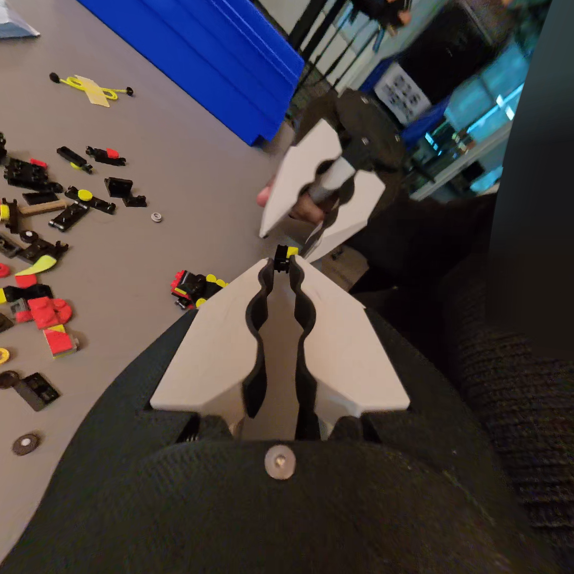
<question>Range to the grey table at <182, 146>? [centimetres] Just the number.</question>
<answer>28.7</answer>
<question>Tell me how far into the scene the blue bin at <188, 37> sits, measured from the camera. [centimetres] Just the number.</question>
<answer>30.3</answer>
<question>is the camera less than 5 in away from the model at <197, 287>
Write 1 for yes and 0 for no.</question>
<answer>0</answer>
